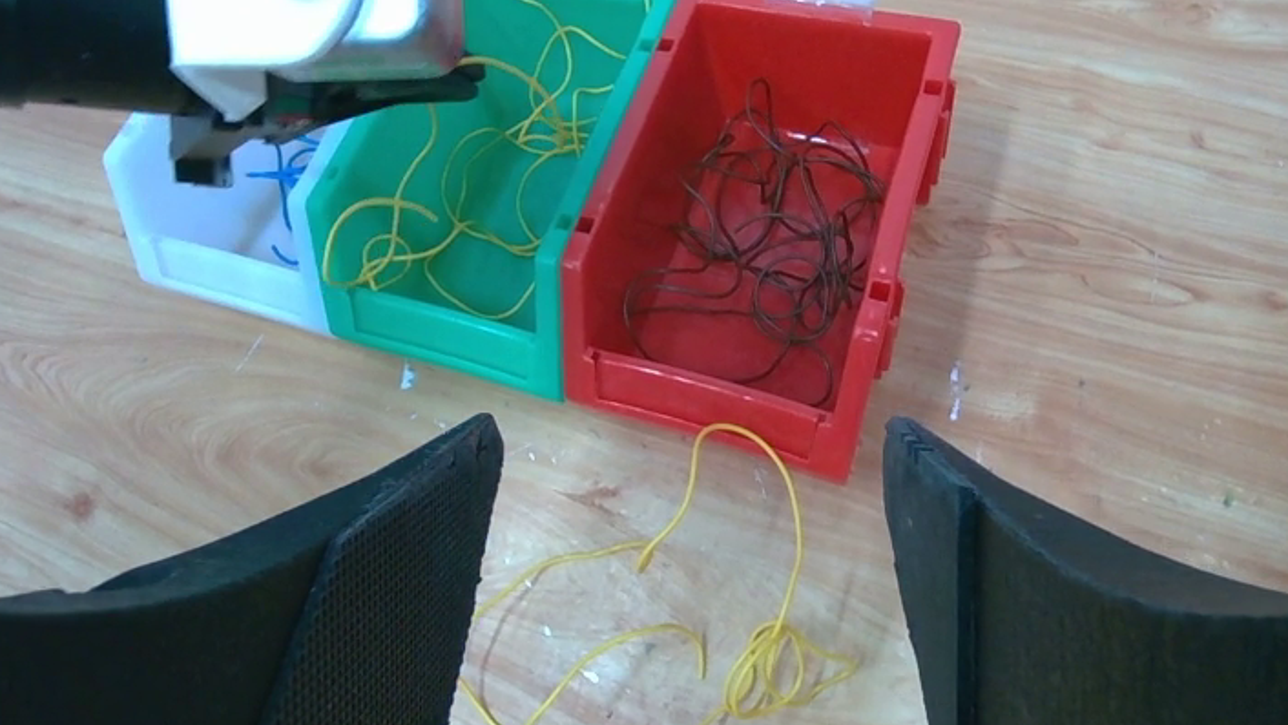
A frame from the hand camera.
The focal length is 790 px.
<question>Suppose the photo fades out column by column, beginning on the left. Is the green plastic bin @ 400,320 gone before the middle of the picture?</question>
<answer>yes</answer>
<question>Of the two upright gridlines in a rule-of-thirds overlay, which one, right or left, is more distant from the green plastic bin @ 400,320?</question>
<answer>right</answer>
